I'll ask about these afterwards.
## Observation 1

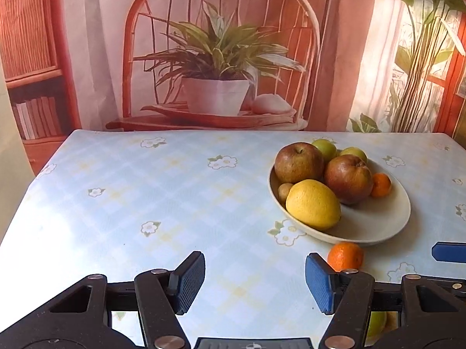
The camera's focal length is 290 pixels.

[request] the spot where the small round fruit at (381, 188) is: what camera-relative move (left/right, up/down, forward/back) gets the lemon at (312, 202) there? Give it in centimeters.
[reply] right: 11.3 centimetres / up: 1.5 centimetres / forward: 7.2 centimetres
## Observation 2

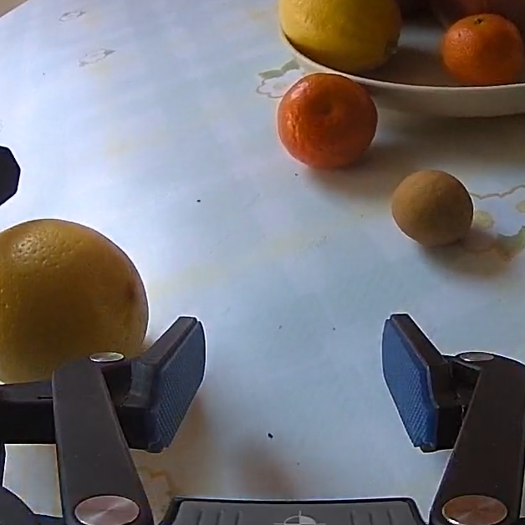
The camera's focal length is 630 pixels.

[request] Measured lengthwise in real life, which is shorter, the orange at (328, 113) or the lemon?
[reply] the orange
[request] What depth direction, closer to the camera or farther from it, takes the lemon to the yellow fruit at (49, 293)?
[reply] closer
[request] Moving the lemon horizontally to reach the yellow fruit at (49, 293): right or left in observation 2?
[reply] left
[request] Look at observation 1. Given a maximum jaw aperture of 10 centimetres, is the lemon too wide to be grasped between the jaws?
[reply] no
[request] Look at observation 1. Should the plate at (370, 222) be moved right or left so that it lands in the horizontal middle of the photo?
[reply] left
